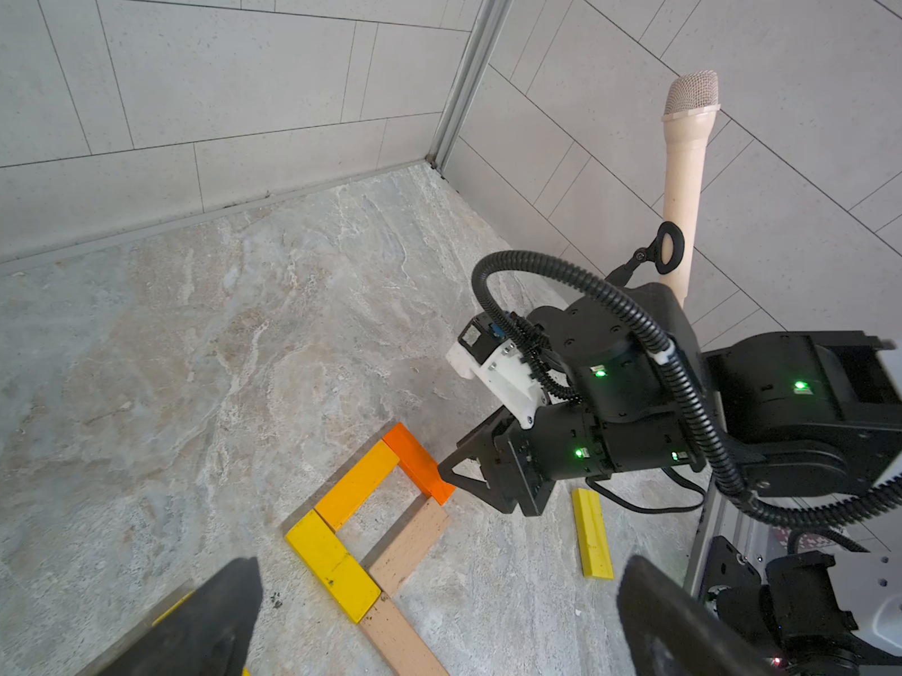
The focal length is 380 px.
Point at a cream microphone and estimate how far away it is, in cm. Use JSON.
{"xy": [693, 106], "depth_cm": 36.4}
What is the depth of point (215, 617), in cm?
7.6
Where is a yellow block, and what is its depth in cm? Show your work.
Location: (314, 541)
Endpoints: (298, 522), (369, 608)
Apparent size = sqrt((369 - 298)^2 + (608 - 522)^2) = 112 px
Real size ≈ 8.9 cm
Distance = focal length * real size / apparent size = 380 * 8.9 / 112 = 30.2 cm
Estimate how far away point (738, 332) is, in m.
0.577
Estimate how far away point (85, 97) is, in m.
0.332
